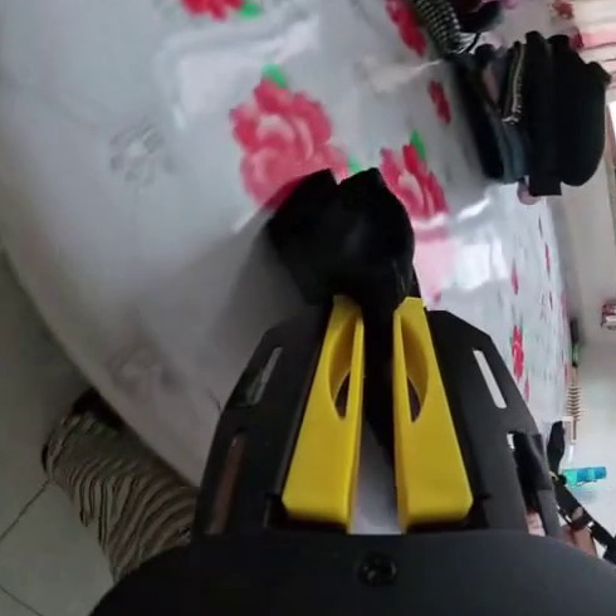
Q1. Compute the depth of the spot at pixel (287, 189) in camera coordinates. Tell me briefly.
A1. About 238 millimeters from the camera.

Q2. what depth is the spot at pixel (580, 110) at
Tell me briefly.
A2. It's 375 millimeters away.

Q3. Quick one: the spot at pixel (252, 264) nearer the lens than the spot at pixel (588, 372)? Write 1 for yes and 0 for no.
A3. 1

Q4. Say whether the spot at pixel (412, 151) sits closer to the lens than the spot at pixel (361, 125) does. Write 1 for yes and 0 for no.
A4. 0

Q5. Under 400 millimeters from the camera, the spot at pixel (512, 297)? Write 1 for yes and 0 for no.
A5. 0

